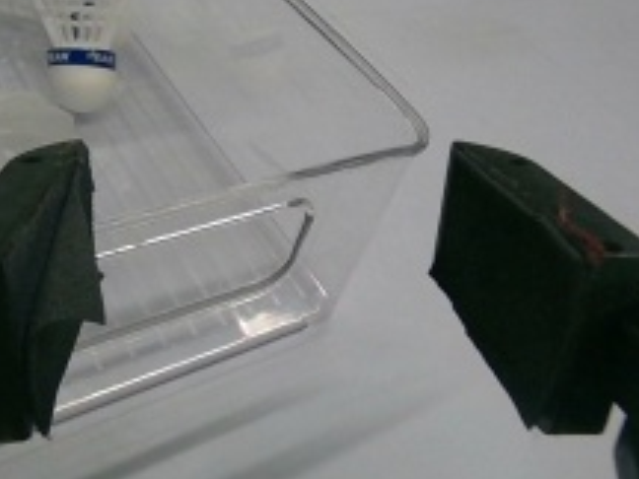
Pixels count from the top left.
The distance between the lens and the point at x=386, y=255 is 9.8 in.
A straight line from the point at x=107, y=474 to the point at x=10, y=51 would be 7.6 in long.
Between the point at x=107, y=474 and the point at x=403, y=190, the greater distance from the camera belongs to the point at x=403, y=190.
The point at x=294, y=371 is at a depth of 7.9 in.
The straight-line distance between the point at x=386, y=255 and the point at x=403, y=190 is 1.7 in.
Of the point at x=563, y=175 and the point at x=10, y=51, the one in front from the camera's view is the point at x=10, y=51.
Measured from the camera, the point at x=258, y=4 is 8.5 in away.
